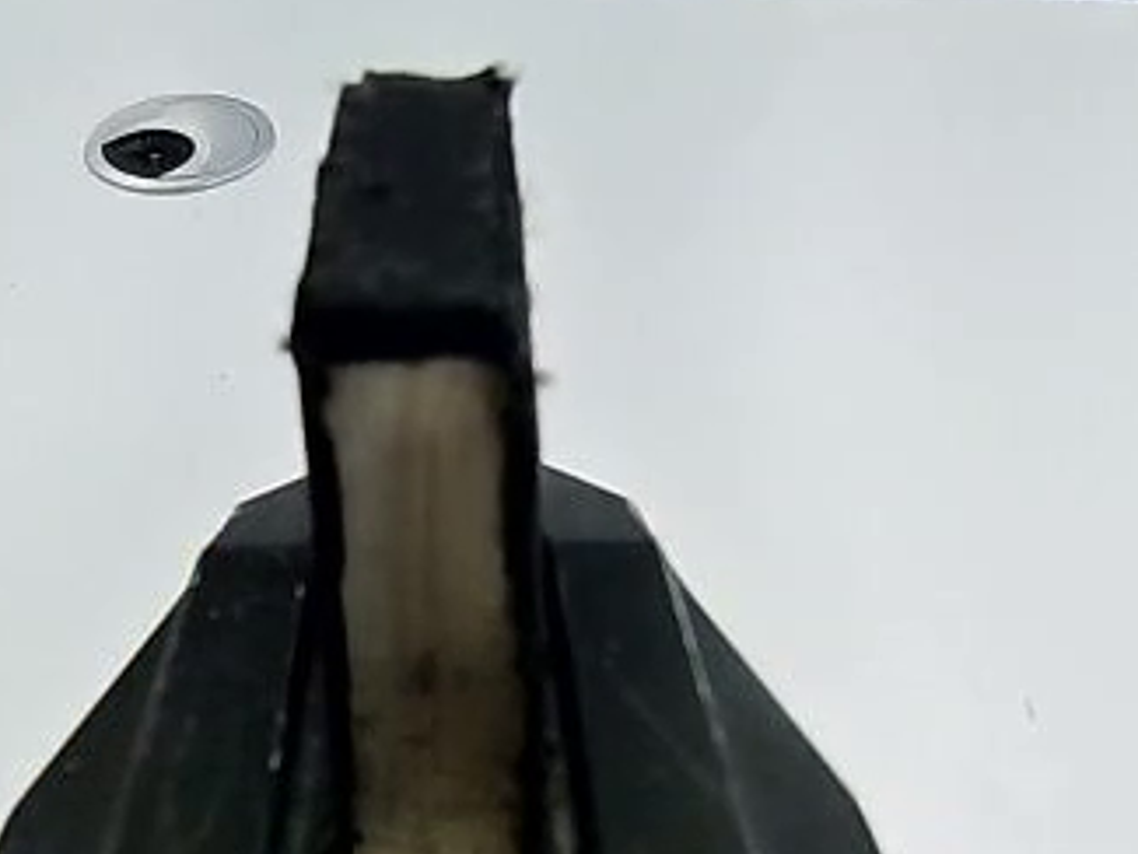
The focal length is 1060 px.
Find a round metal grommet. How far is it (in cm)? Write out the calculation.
Location: (190, 141)
Endpoints: (89, 143), (271, 143)
Apparent size = 271 - 89 = 182 px
Actual size: about 5.0 cm
Depth = focal length * actual size / apparent size = 1060 * 5.0 / 182 = 29.1 cm
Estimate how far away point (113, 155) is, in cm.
28.9
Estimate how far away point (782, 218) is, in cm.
26.3
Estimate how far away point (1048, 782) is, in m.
0.170
